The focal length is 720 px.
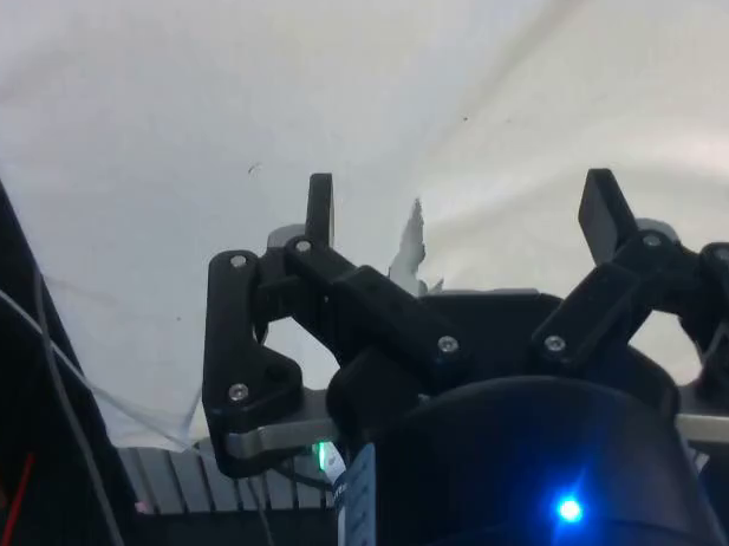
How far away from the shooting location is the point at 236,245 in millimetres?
700

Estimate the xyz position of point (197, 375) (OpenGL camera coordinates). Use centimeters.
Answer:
(-19.5, -12.0, -84.1)

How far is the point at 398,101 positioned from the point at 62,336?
1.512ft

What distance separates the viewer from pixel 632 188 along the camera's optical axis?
2.182 ft

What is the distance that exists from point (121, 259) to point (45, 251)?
0.231 feet

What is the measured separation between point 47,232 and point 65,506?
1253 millimetres

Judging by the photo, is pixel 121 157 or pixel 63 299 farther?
pixel 63 299

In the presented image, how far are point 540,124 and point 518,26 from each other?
0.306 feet

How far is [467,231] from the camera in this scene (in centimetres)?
69.4

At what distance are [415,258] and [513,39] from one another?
232 millimetres

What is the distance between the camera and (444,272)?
0.73 metres

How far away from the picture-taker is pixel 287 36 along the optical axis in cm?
55.5

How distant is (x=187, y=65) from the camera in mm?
570

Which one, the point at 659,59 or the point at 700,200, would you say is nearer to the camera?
the point at 659,59

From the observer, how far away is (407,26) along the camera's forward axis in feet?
1.81

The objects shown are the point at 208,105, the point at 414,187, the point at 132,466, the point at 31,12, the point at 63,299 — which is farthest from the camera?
the point at 132,466

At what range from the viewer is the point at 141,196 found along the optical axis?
65.9 cm

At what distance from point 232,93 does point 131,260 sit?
0.22 m

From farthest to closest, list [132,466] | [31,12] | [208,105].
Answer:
[132,466]
[208,105]
[31,12]

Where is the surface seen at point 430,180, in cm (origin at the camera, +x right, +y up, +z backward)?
(6.0, 8.4, -65.0)

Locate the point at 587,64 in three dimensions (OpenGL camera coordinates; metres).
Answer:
(0.177, 0.165, -0.577)

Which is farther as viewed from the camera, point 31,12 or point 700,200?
point 700,200

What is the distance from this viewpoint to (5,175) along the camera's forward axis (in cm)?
63.9
